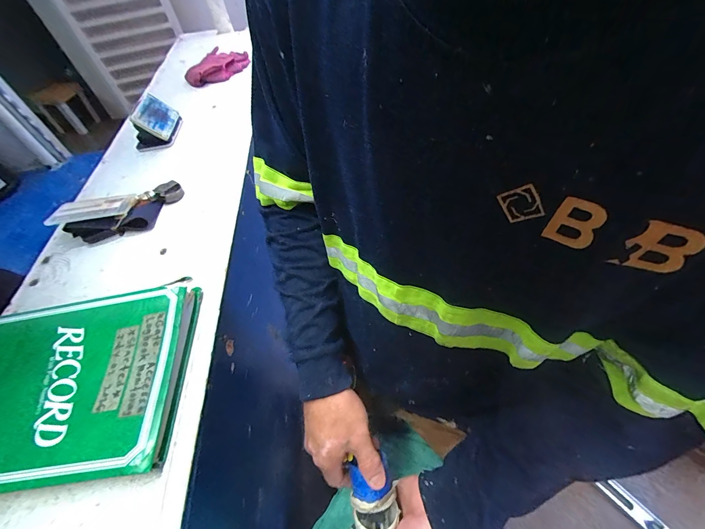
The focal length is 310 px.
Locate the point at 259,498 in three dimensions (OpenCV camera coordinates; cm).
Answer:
(-15.3, 38.5, 51.1)

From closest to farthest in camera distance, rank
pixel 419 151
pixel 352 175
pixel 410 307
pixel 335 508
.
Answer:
pixel 419 151, pixel 352 175, pixel 410 307, pixel 335 508

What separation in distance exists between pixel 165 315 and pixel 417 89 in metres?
0.316

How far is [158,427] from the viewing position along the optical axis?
272mm

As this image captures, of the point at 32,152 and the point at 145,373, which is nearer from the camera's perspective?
the point at 145,373

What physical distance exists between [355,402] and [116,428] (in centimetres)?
21.5

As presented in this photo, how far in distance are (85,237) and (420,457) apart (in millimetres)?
695

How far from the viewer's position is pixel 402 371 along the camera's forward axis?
33.6 centimetres

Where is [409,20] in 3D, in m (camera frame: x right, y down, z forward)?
(0.030, -0.127, 0.162)

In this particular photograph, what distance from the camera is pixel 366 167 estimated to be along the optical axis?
226 mm

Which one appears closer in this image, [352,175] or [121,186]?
[352,175]

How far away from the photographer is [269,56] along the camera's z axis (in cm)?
24.2

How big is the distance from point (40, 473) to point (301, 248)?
29.2cm

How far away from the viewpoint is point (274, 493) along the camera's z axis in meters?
0.576

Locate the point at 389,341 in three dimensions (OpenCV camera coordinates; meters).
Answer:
(0.038, 0.078, 0.316)

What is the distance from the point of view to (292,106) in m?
0.257

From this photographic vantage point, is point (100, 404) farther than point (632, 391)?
Yes

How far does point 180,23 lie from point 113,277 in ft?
5.911

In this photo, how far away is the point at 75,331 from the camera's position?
332 mm

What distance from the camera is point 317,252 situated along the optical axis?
13.96 inches

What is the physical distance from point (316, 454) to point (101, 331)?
0.259m

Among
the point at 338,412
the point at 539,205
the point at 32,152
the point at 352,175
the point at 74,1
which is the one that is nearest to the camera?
the point at 539,205

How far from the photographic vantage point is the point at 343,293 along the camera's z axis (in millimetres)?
364
